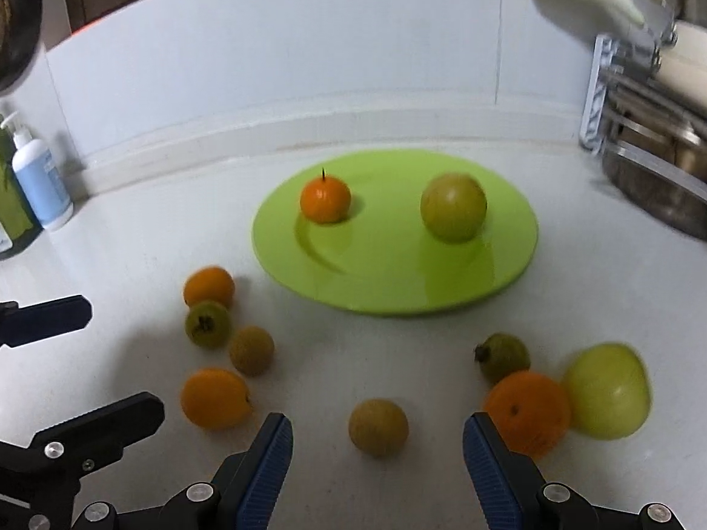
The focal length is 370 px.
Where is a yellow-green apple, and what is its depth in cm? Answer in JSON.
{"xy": [609, 390], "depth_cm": 14.1}
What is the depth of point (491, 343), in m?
0.186
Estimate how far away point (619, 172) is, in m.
0.322
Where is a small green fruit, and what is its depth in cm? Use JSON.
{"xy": [503, 357], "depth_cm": 17.9}
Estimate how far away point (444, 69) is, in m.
0.361
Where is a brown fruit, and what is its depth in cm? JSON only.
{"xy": [377, 427], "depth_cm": 16.0}
